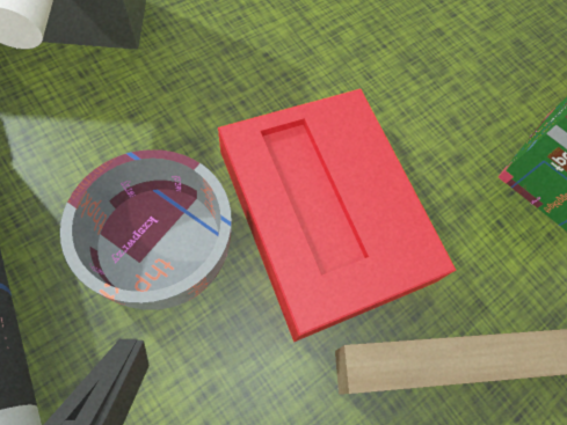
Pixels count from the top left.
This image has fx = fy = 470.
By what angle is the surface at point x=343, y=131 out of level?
approx. 0 degrees
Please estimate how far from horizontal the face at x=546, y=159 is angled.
approx. 90 degrees
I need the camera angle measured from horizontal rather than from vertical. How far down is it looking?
approx. 68 degrees
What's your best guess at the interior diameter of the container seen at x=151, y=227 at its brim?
approx. 4.2 centimeters
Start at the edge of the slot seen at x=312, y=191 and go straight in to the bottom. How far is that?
approx. 0.4 centimeters
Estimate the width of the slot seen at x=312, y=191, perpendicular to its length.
approx. 1.7 centimeters
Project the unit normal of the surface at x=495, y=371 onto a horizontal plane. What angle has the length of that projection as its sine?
approx. 0 degrees
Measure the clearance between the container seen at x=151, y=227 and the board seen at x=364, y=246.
approx. 0.6 centimeters
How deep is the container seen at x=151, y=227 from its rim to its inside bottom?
approx. 2.0 centimeters
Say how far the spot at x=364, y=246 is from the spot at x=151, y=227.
approx. 7.2 centimeters
